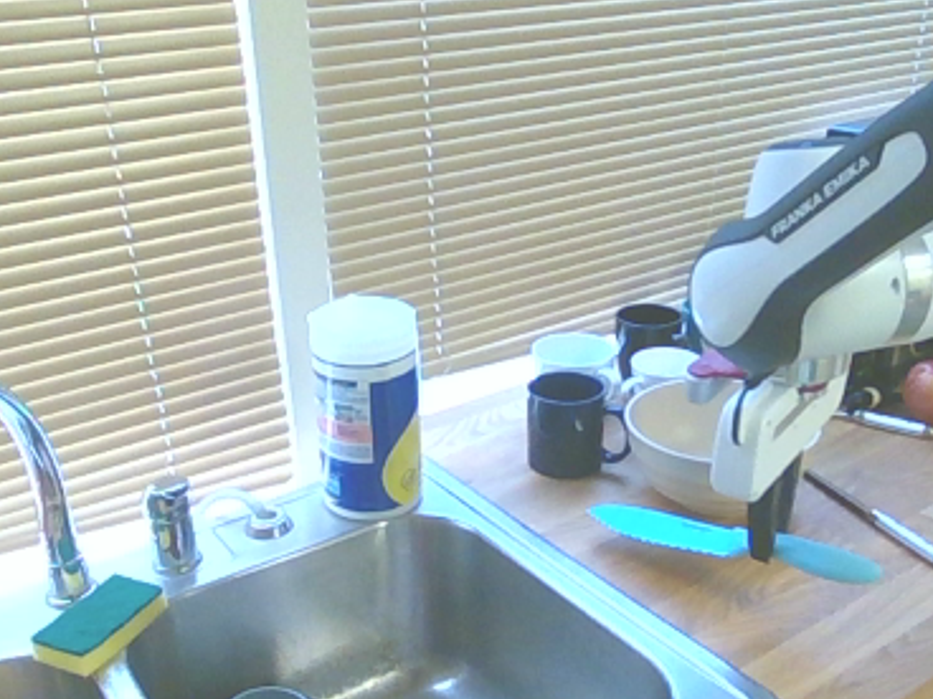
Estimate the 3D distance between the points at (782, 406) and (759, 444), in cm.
4.2
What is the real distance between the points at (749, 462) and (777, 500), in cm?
10.5
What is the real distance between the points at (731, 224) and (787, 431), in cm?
21.6
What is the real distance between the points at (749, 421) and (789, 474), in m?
0.13
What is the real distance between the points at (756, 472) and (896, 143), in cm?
29.9
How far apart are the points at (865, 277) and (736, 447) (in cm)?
16.6
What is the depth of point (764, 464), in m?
0.74
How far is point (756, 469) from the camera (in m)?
0.73
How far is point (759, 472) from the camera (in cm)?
74.0
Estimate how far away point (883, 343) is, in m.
0.65
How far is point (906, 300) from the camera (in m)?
0.62
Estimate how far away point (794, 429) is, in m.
0.78
